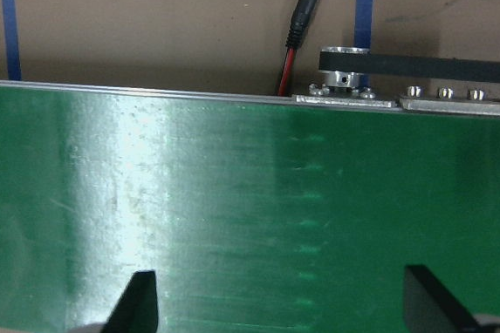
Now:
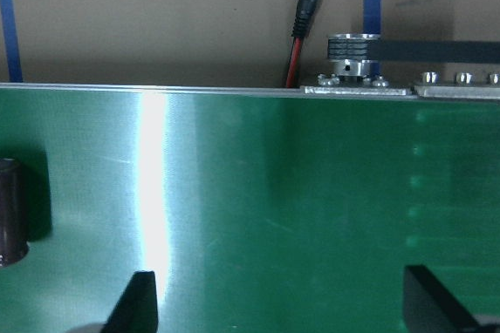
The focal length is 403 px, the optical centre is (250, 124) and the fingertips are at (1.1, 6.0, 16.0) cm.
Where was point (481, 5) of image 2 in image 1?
[466, 24]
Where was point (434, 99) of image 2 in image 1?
[417, 112]
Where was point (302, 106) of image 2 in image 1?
[294, 114]
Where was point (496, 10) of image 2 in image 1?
[480, 30]
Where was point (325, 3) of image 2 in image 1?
[318, 16]
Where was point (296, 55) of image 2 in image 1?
[289, 65]
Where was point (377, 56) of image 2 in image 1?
[365, 69]
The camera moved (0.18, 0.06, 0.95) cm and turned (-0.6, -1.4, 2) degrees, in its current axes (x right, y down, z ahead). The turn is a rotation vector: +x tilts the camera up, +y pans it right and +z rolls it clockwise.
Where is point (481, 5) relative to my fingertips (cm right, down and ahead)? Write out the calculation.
Match in image 1: (466, 24)
Lens distortion: small
With the camera's turn undone = (466, 24) rotated by (0.6, 1.4, -2) degrees = (476, 10)
Shift in x = 476 - 481 = -5 px, too small to triangulate
Estimated depth ≈ 22.9 cm
Right of the camera = (x - centre x) × depth / focal length = (481 - 250) × 22.9 / 403 = 13.1 cm
Down from the camera = (y - centre y) × depth / focal length = (5 - 124) × 22.9 / 403 = -6.8 cm
From the fingertips = (right, down, depth) - fingertips = (13.1, -6.8, 22.9) - (1.1, 6.0, 16.0) = (12.0, -12.8, 6.9) cm
Between the fingers? no
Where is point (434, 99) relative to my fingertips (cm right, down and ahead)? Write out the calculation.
Match in image 1: (417, 112)
Lens distortion: small
With the camera's turn undone = (417, 112) rotated by (0.6, 1.4, -2) degrees = (428, 102)
Shift in x = 428 - 434 = -6 px, too small to triangulate
Estimated depth ≈ 17.6 cm
Right of the camera = (x - centre x) × depth / focal length = (434 - 250) × 17.6 / 403 = 8.0 cm
Down from the camera = (y - centre y) × depth / focal length = (99 - 124) × 17.6 / 403 = -1.1 cm
From the fingertips = (right, down, depth) - fingertips = (8.0, -1.1, 17.6) - (1.1, 6.0, 16.0) = (6.9, -7.1, 1.6) cm
Between the fingers? no
